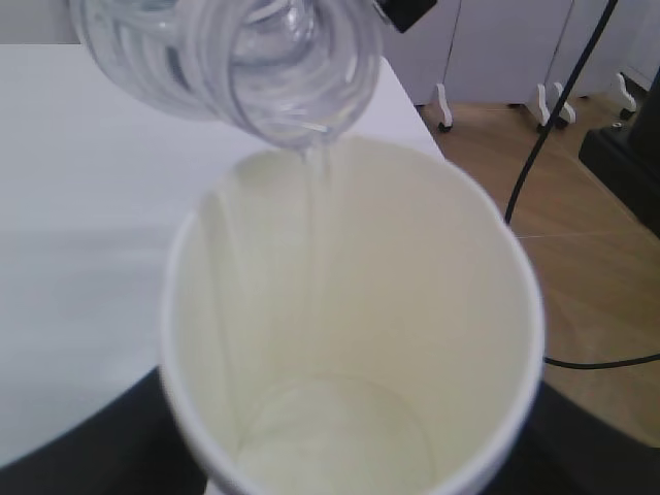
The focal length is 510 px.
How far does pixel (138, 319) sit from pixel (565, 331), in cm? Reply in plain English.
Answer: 108.0 centimetres or so.
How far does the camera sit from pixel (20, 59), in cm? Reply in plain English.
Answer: The camera is 44.8 centimetres from pixel (20, 59).
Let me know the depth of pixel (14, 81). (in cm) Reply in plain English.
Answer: Depth: 41.8 centimetres.
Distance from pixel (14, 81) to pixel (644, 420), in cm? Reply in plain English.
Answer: Roughly 112.6 centimetres in a straight line.
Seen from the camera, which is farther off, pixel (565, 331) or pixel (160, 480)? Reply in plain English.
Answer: Pixel (565, 331) is deeper.
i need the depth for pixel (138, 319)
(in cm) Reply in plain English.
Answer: Maybe 24.9 centimetres.
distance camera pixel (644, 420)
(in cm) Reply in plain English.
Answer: Roughly 97.2 centimetres from the viewpoint.
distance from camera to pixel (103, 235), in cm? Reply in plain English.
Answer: Maybe 29.1 centimetres.
